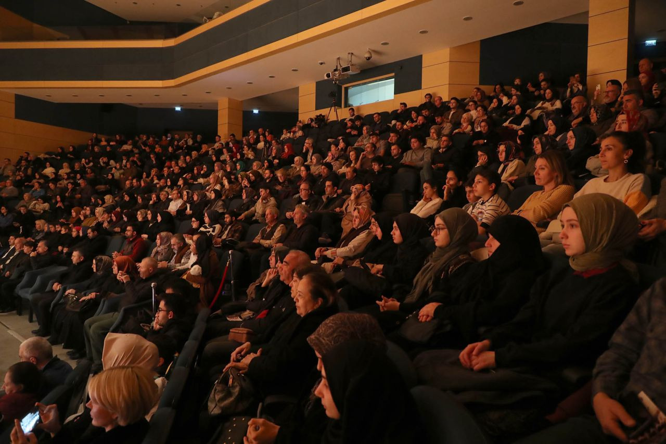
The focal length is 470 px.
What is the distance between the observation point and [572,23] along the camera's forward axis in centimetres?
881

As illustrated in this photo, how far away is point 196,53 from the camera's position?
36.6 feet

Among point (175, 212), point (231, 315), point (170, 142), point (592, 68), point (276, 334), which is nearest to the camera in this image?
point (276, 334)

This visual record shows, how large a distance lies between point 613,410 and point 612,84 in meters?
4.89

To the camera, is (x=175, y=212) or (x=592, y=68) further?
(x=175, y=212)

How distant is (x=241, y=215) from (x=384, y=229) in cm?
356

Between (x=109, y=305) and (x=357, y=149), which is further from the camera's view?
(x=357, y=149)

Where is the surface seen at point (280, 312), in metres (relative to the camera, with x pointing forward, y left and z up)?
(2.55, 0.29, -0.49)

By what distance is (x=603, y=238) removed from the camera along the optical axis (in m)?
1.50

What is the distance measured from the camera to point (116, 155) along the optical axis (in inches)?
542

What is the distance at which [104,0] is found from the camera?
12.9 meters

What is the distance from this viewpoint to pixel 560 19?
8.75m

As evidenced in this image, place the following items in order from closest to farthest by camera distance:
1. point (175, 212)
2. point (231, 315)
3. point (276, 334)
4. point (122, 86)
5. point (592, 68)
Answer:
point (276, 334) < point (231, 315) < point (592, 68) < point (175, 212) < point (122, 86)

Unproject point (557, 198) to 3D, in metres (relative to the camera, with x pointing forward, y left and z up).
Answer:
(2.84, -1.37, 0.15)

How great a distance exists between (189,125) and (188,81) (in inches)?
224

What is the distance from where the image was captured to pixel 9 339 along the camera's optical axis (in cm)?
475

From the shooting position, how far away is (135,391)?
5.03 feet

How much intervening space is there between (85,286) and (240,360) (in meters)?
3.71

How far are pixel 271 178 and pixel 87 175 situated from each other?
673 cm

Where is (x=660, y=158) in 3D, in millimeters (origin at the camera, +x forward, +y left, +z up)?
(3465, -2436, 472)

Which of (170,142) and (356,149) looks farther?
(170,142)

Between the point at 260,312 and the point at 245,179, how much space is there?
4.74 m

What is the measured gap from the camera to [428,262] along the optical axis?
2.45 meters
